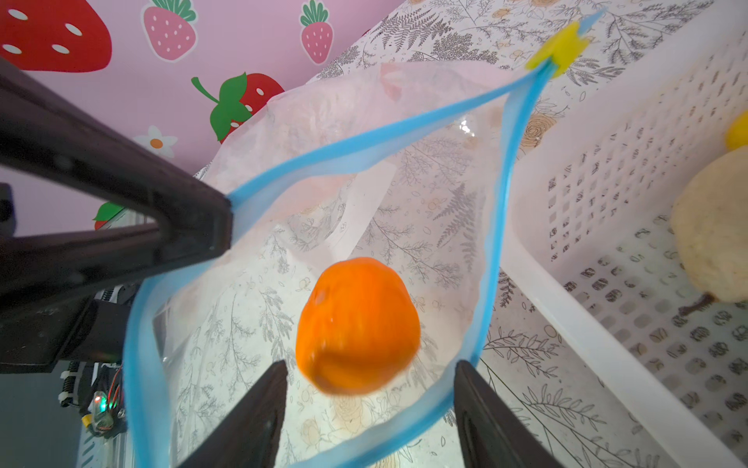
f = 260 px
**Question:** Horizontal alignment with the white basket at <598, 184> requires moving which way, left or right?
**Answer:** right

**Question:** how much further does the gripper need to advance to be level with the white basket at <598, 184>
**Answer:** 9.6 cm

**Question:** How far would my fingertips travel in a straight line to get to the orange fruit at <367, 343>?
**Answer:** 1.1 cm

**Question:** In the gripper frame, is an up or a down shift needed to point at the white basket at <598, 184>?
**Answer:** up

